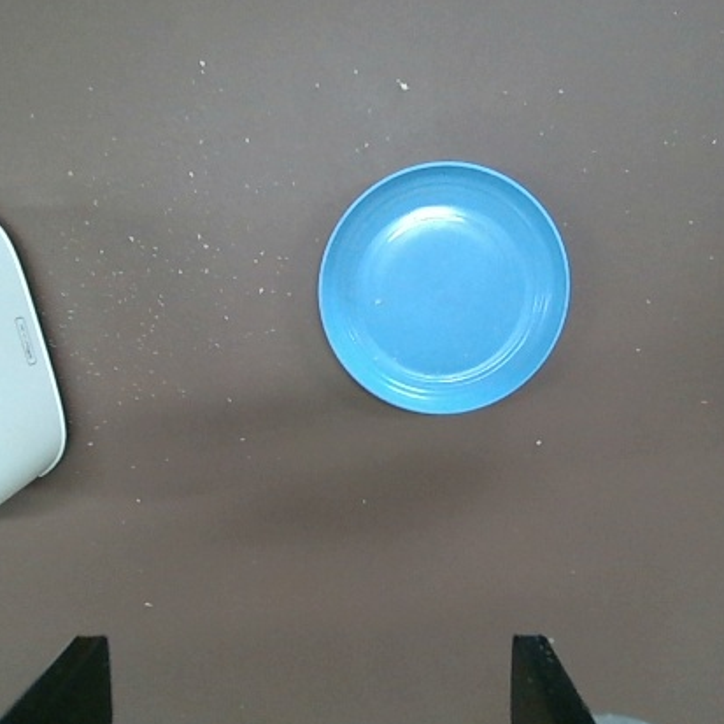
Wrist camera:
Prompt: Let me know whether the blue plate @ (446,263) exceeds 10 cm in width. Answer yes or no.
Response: yes

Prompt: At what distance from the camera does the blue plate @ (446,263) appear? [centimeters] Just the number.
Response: 54.4

